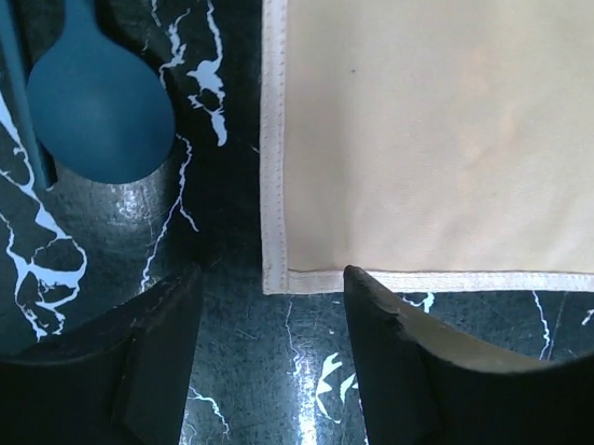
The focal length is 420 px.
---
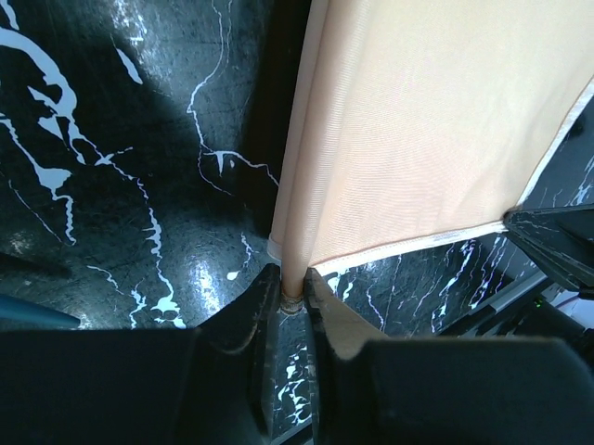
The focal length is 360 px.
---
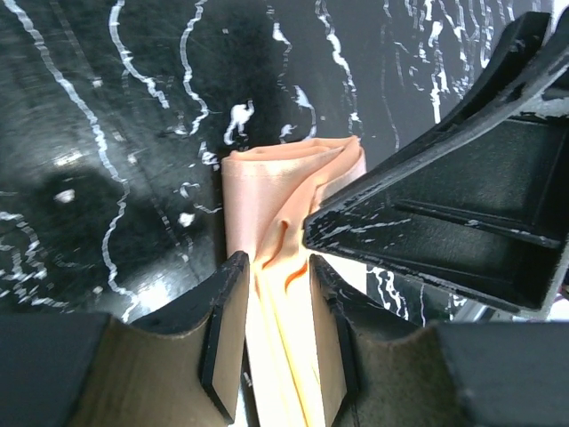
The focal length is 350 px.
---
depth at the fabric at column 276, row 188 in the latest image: 15.8 centimetres
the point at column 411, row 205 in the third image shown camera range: 11.9 centimetres
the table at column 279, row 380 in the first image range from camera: 17.7 centimetres
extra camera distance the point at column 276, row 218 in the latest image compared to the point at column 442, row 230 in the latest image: 4.1 centimetres
